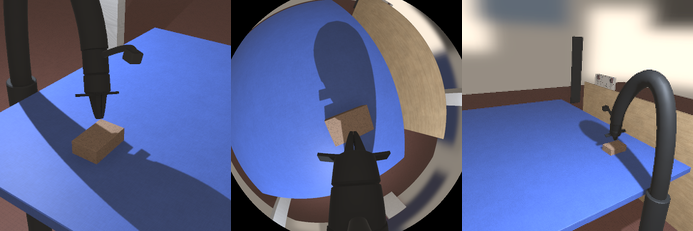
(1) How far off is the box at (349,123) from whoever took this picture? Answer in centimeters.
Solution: 19.0 cm
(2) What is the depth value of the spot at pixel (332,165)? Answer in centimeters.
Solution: 22.6 cm
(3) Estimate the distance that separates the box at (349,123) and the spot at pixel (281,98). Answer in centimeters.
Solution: 20.9 cm
